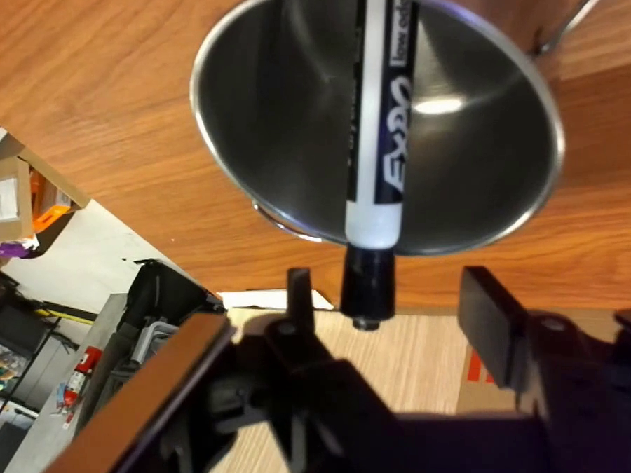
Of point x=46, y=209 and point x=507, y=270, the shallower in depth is point x=507, y=270.
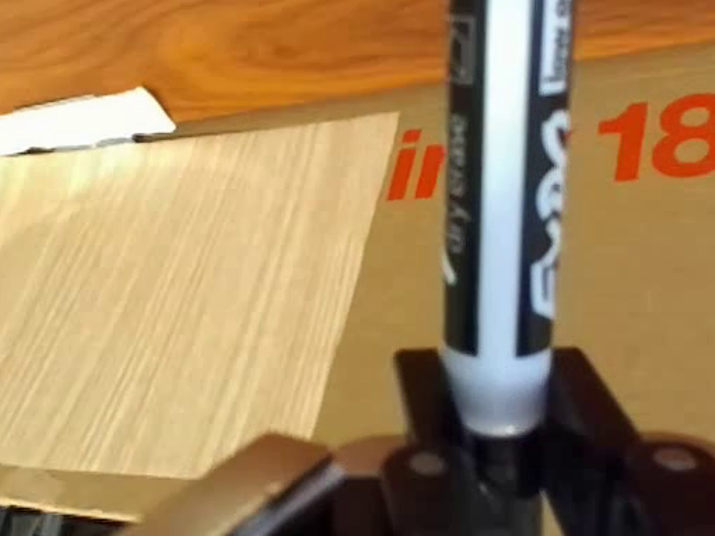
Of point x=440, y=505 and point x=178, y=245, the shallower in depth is point x=440, y=505.
